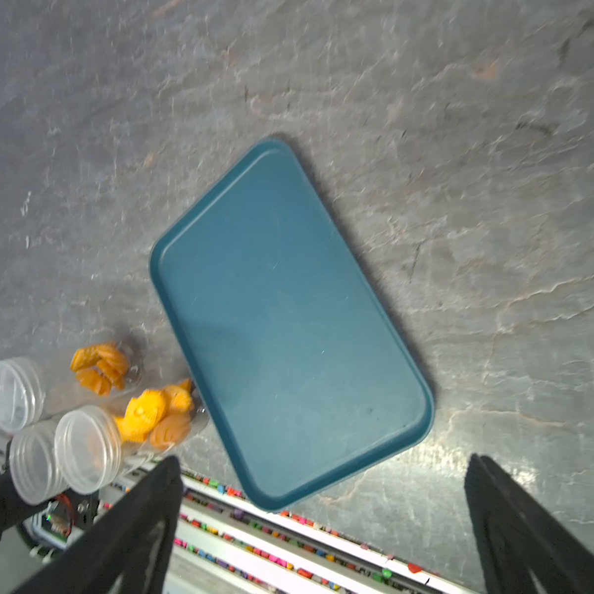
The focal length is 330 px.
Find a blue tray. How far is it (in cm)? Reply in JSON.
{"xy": [306, 374], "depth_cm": 33.2}
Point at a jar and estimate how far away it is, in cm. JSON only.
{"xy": [31, 386], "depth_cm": 31.4}
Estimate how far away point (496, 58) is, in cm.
27.4
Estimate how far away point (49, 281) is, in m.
0.492
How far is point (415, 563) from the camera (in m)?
0.295
